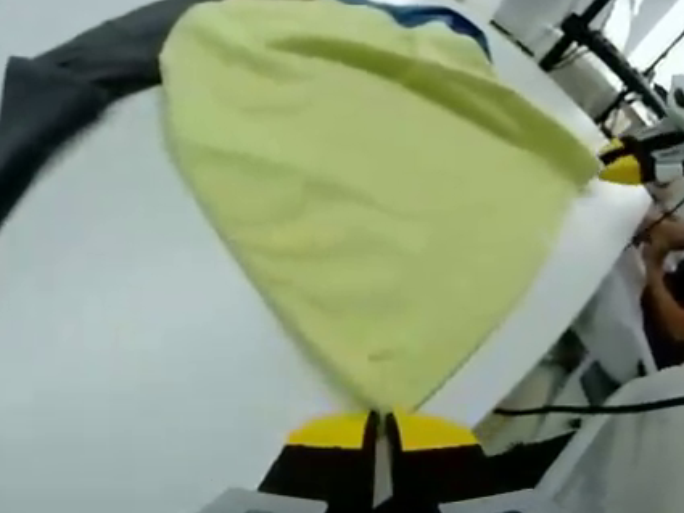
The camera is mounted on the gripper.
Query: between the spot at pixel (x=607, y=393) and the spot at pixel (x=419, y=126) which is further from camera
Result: spot at pixel (x=607, y=393)
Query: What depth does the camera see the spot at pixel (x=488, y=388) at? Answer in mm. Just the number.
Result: 138
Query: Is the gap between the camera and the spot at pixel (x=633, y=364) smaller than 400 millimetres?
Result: No
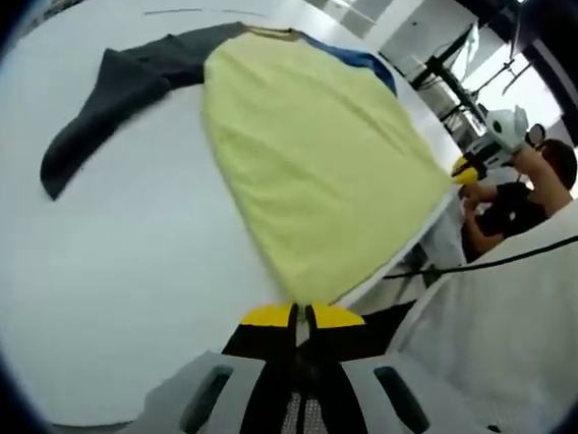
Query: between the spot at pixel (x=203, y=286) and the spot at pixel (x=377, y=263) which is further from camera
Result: spot at pixel (x=377, y=263)
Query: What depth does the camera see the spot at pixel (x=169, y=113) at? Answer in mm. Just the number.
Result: 153
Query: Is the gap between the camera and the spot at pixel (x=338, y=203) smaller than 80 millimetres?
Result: No
